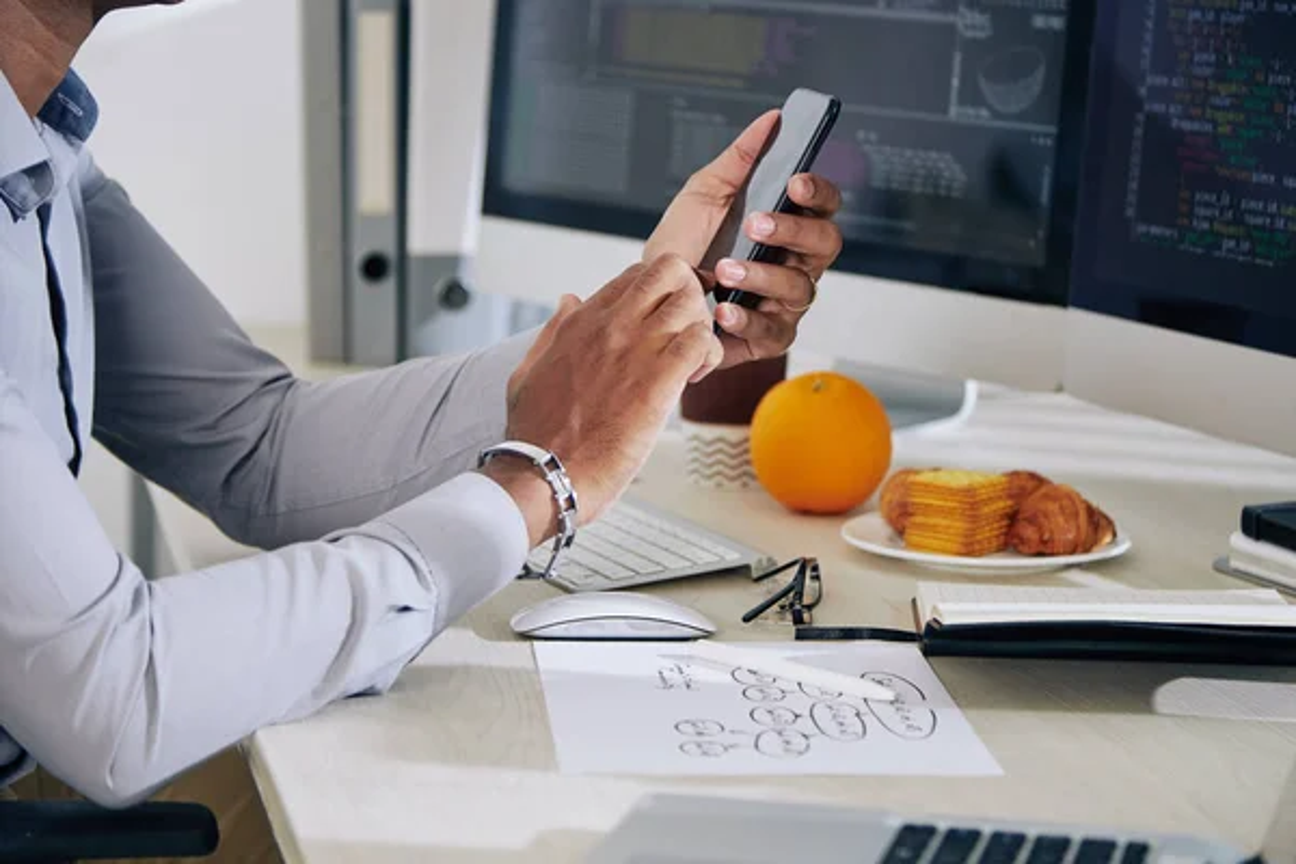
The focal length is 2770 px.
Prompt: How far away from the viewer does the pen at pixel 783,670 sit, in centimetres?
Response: Approximately 142.7 cm

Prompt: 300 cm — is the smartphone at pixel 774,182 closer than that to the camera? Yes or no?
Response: Yes

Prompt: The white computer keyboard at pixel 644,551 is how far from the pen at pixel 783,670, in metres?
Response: Approximately 0.203 m

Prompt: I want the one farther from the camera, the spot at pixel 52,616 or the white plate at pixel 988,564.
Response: The white plate at pixel 988,564

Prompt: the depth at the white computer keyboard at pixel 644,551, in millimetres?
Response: Approximately 1609 mm

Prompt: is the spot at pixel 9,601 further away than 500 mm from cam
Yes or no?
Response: Yes

